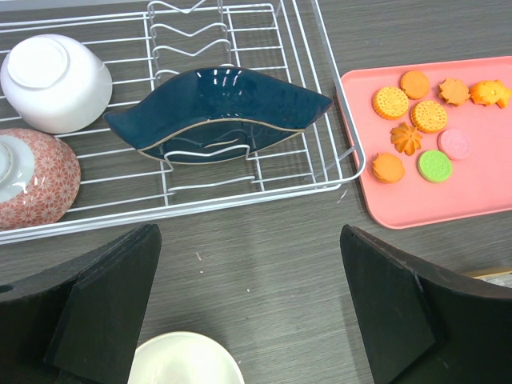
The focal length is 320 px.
the depth move for the dark blue wavy dish seen at column 205, row 111 to reach the pink tray seen at column 478, row 186, relative to the camera, is farther
Horizontal centring requires the red patterned bowl seen at column 40, row 168 to move toward the right.
For the cream round bowl seen at column 56, row 82 versus the red patterned bowl seen at column 40, row 168 in the camera frame, the vertical direction is up.
Toward the cream round bowl seen at column 56, row 82, the green cookie must move in the image in this vertical direction: up.
The side of the image the pink tray seen at column 478, row 186 must move toward to reach the cream round bowl seen at column 56, row 82 is the left.
Side of the green cookie the gripper is on (as seen in the image): left
